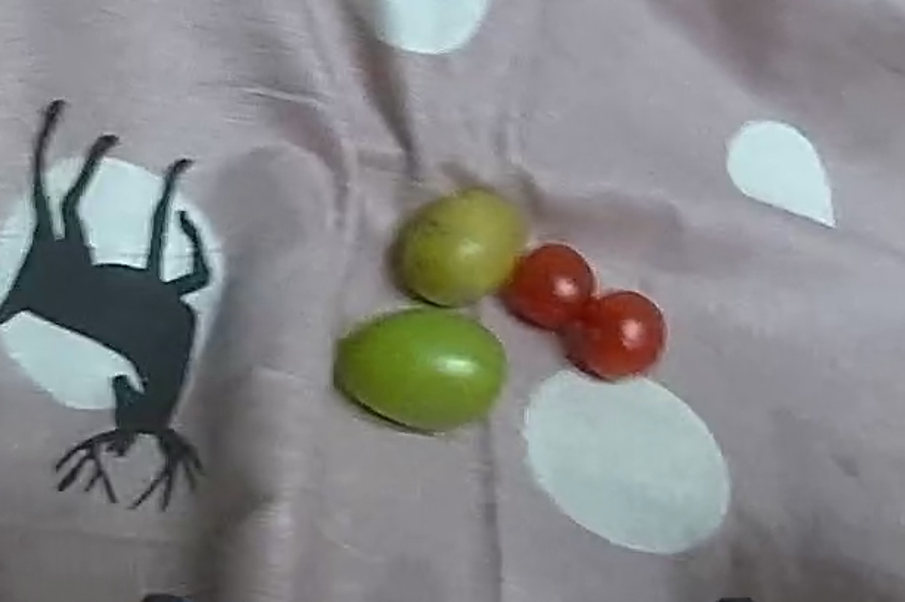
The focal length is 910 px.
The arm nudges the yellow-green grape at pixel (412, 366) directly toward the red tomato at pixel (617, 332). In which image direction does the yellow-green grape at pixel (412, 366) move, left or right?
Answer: right
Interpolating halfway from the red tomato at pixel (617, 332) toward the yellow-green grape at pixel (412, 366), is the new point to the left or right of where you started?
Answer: left
